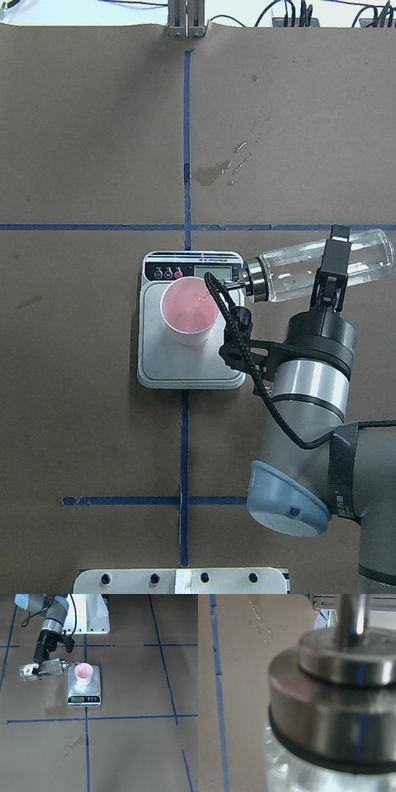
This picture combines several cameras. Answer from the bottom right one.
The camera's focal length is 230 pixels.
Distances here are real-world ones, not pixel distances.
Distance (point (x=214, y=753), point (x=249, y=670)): 0.127 m
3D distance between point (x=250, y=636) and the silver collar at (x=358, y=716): 0.202 m
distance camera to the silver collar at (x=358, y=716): 0.243 m
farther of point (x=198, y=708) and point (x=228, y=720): point (x=228, y=720)
